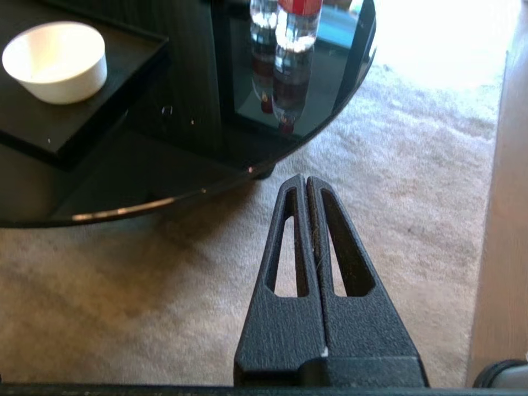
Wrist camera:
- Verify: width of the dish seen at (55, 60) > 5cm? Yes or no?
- Yes
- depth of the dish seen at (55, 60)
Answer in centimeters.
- 48.1cm
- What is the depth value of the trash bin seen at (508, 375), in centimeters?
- 67.1cm
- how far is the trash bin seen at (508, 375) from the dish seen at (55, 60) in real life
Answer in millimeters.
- 937mm
